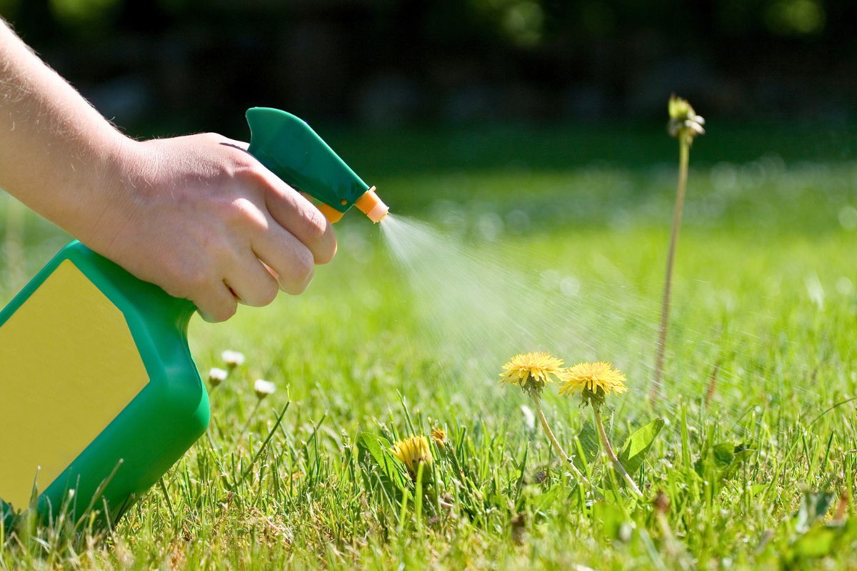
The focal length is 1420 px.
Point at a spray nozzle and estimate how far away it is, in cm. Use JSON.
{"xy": [308, 164], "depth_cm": 73.0}
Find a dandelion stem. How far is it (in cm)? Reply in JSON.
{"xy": [669, 267], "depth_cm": 81.3}
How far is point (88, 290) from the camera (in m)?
0.71
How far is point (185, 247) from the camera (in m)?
0.69
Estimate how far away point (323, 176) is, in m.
0.73
